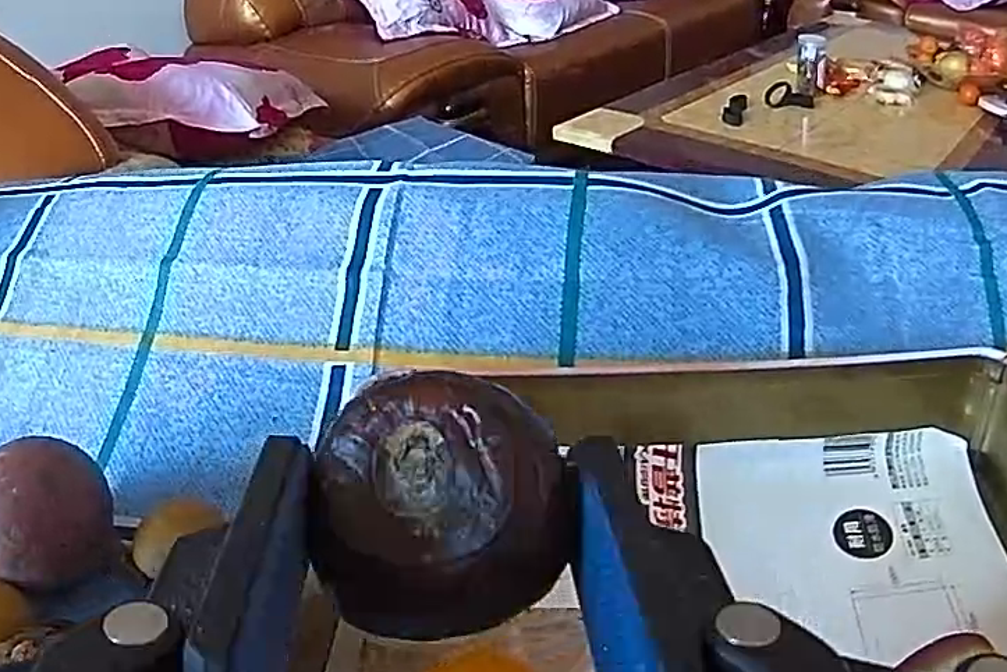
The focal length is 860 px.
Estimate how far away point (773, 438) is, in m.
0.247
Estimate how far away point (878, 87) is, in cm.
158.1
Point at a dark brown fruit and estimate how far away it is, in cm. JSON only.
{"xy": [440, 513], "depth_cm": 10.5}
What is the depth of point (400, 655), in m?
0.205
